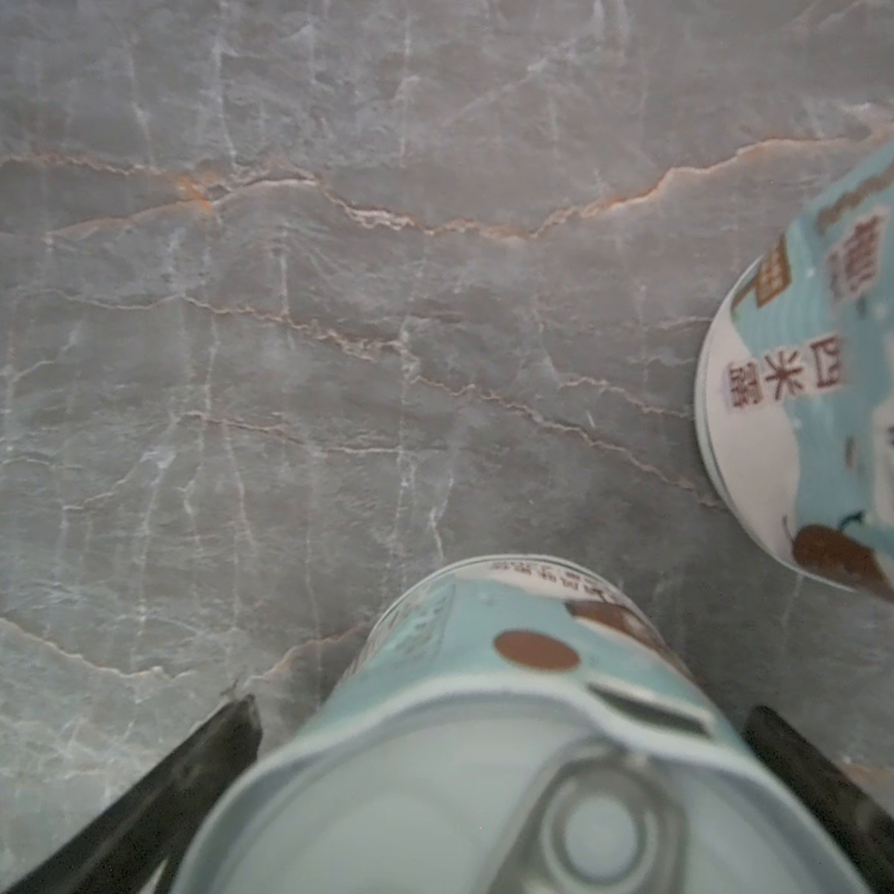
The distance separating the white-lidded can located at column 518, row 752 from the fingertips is 5.3 centimetres.
